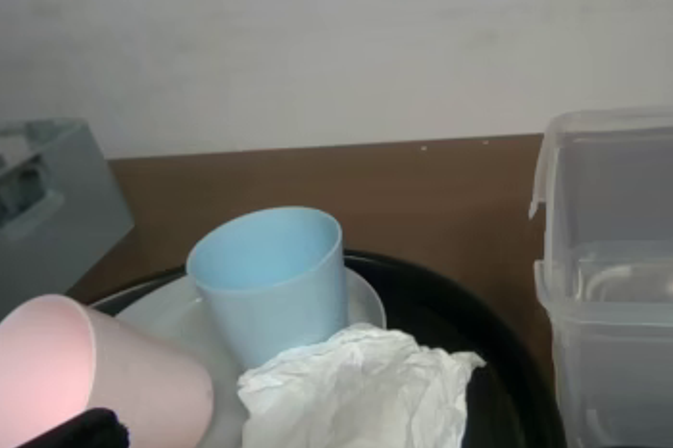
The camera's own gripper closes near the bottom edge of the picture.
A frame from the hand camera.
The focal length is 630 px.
Does the plate at x=168, y=312 sit on the left-hand side of the gripper in this picture? True or false?
true
Which way, and how far, should the hand shift sideways to be centered on the pink cup at x=70, y=345? Tell me briefly.
Just about 15.8cm left.
Does the ray from the fingers go within 5cm of the blue cup at x=266, y=264? True or false?
false
